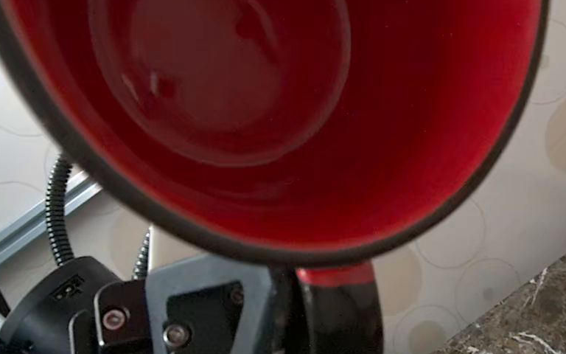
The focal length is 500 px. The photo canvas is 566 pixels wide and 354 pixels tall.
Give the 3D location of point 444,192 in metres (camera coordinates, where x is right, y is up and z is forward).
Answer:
(0.029, -0.003, 0.083)

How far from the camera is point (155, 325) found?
0.164 metres

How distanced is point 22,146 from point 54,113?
0.663 metres

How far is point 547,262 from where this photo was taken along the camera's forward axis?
667 millimetres

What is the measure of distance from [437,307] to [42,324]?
1.849 feet

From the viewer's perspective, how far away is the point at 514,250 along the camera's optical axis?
2.186 feet

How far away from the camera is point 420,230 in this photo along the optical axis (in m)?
0.079

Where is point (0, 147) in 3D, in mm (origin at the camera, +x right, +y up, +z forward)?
(-322, 28, 672)

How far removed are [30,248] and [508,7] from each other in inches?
27.20

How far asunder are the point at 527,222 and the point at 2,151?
2.231 ft

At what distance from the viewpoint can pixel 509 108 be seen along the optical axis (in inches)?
3.31

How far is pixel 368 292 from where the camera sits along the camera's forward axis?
107 mm

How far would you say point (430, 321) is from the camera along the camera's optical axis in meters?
0.686

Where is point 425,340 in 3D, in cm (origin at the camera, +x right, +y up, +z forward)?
(21.2, -22.7, 69.0)

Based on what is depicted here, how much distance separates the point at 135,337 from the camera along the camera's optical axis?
16.9 centimetres

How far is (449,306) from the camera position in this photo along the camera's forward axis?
26.82 inches
